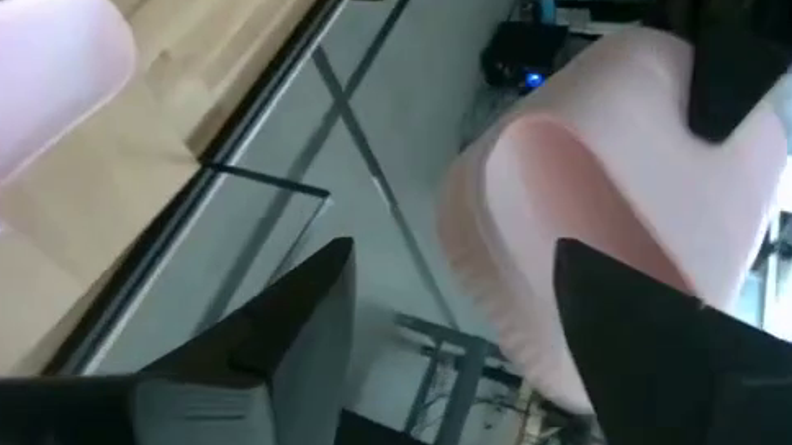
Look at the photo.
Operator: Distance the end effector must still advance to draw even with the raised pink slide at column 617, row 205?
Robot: 2.2 in
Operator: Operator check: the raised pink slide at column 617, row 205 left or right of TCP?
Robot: right
